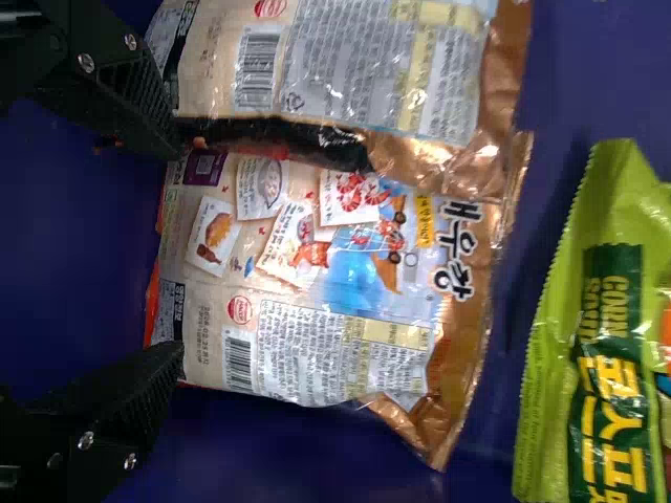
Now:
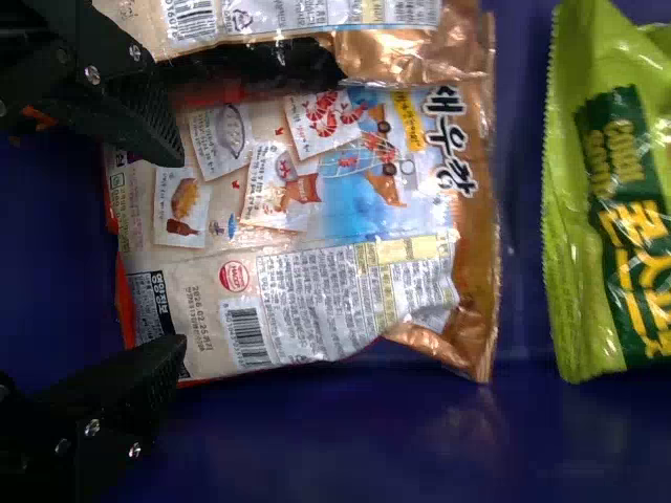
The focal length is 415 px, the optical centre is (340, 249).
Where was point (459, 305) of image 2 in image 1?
[427, 396]
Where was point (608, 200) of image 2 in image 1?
[590, 346]
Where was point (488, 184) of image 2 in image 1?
[484, 292]
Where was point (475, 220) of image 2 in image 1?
[462, 323]
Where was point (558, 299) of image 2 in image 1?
[527, 417]
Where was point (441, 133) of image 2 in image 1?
[452, 236]
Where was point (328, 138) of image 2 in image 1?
[349, 213]
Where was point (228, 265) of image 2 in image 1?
[237, 298]
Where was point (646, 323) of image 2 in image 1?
[596, 475]
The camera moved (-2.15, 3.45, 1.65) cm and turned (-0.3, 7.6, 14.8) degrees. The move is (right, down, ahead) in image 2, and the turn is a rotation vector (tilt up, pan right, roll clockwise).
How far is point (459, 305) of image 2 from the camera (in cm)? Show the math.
In image 1: (427, 396)
Lens distortion: small
Without the rotation = (427, 396) rotated by (0.3, -7.6, -14.8) degrees = (404, 371)
Disparity in y = 371 - 305 = 66 px
Pixels from centre = 371 - 249 = 122 px
Depth = (focal length * move down - pixels from centre * move ahead) / disparity = (415 * 3.45 - 122 * 1.65) / 66 = (1431.75 - 201.3) / 66 = 1230.45 / 66 = 18.6 cm
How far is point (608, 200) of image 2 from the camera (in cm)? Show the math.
In image 1: (590, 346)
Lens distortion: small
Without the rotation = (590, 346) rotated by (0.3, -7.6, -14.8) degrees = (535, 282)
Disparity in y = 282 - 200 = 82 px
Pixels from centre = 282 - 249 = 33 px
Depth = (focal length * move down - pixels from centre * move ahead) / disparity = (415 * 3.45 - 33 * 1.65) / 82 = (1431.75 - 54.45) / 82 = 1377.3 / 82 = 16.8 cm
